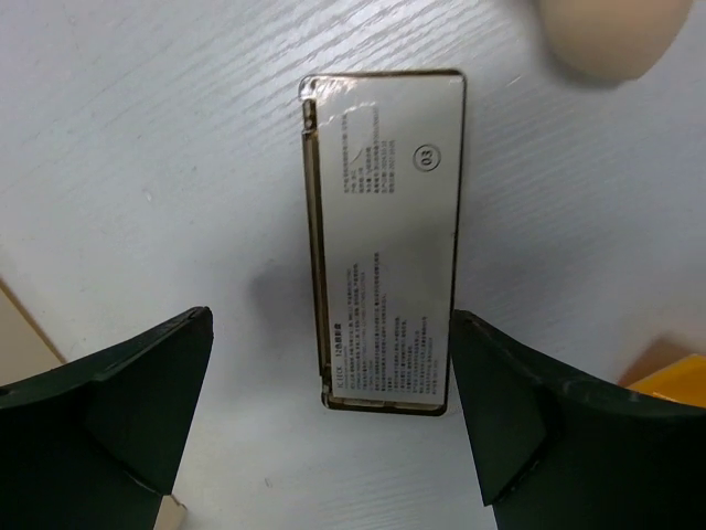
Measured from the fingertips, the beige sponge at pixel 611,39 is 112 mm away.
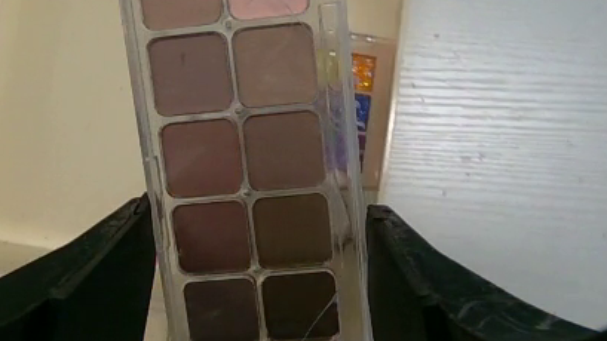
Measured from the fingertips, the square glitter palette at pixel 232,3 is 53 mm away.
